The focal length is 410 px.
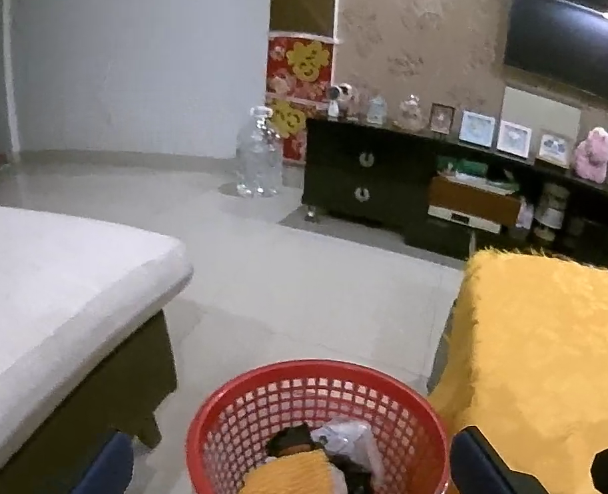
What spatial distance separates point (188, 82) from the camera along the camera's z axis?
2.191 m

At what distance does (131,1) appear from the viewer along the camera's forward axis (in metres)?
2.069

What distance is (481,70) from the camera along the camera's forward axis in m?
1.621

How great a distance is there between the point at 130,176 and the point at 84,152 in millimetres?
734

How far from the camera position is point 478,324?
47.3cm

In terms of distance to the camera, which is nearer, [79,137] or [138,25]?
[138,25]

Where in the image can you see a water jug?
(259, 162)

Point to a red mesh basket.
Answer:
(222, 482)

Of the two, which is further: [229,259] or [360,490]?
[229,259]

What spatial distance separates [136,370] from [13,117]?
11.442 feet

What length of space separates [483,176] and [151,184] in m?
1.668

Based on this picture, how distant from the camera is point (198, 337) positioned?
40.40 inches

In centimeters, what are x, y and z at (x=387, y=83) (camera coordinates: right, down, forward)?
(38.8, -78.2, 181.3)

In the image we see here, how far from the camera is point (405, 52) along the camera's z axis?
5.640ft

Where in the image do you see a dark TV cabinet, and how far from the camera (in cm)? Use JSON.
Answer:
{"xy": [422, 199], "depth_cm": 153.8}

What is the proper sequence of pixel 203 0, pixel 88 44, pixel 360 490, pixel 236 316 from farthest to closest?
pixel 88 44 > pixel 203 0 > pixel 236 316 > pixel 360 490

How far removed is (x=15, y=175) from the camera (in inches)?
99.97

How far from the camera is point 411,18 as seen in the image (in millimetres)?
1641

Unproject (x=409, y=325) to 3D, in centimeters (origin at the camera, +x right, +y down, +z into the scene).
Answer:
(30.3, 21.6, 113.1)

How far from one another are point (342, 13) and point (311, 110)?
0.526m
